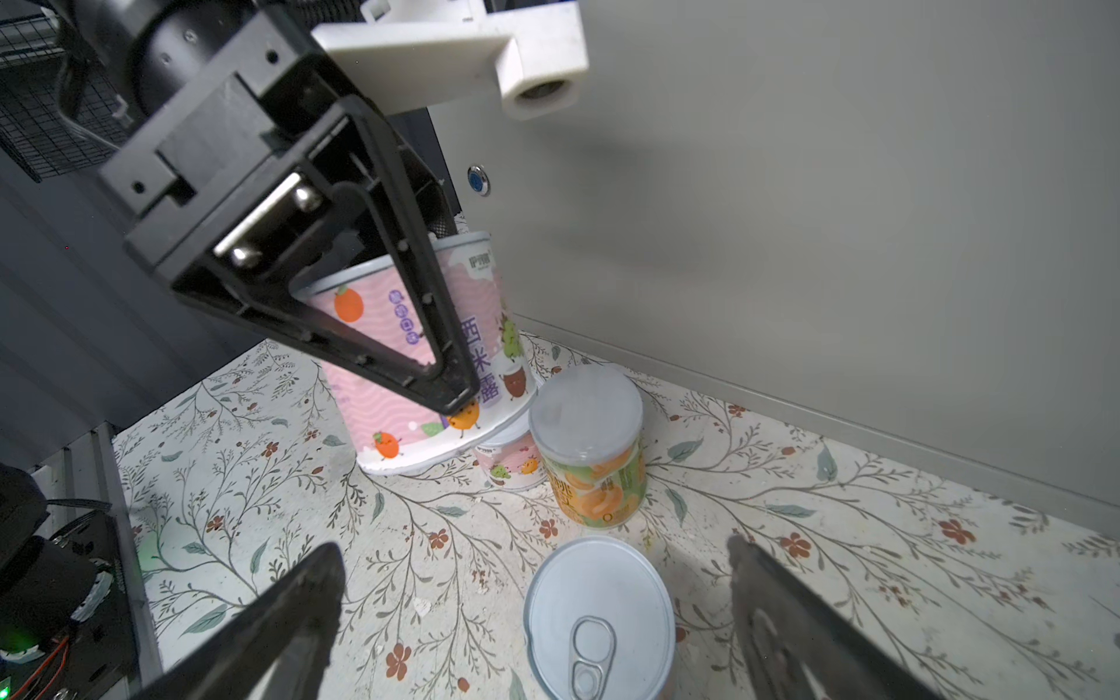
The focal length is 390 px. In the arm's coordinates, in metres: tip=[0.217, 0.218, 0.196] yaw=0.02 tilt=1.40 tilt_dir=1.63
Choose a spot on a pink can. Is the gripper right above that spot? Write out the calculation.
Pink can: pixel (402, 436)
Spot straight below the gripper: below the picture
Offset right in the picture ≈ -0.042 m
Offset up in the picture ≈ 0.039 m
Picture right, in the arm's axes = (cos(yaw), sin(yaw)) = (cos(0.02), sin(0.02)) = (1.000, 0.020)
Picture up, in the arm's axes = (-sin(yaw), cos(yaw)) = (-0.020, 1.000)
Move = offset right × picture right + offset up × picture up = -0.042 × (1.000, 0.020) + 0.039 × (-0.020, 1.000) = (-0.043, 0.038) m
New position = tip + move = (0.217, 0.218) + (-0.043, 0.038) = (0.174, 0.256) m
Length of the move = √((-0.043)² + 0.038²) = 0.057 m
Lined up (within 0.02 m)? 0.057 ≥ 0.02, so no
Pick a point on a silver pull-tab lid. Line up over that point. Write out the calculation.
Silver pull-tab lid: pixel (592, 633)
Spot straight below the gripper: below the picture
Offset right in the picture ≈ 0.003 m
Offset up in the picture ≈ 0.026 m
Picture right, in the arm's axes = (cos(yaw), sin(yaw)) = (cos(0.02), sin(0.02)) = (1.000, 0.020)
Picture up, in the arm's axes = (-sin(yaw), cos(yaw)) = (-0.020, 1.000)
Move = offset right × picture right + offset up × picture up = 0.003 × (1.000, 0.020) + 0.026 × (-0.020, 1.000) = (0.002, 0.026) m
New position = tip + move = (0.217, 0.218) + (0.002, 0.026) = (0.219, 0.244) m
Length of the move = √(0.002² + 0.026²) = 0.026 m
Lined up before the move (within 0.02 m)? 0.026 ≥ 0.02, so no
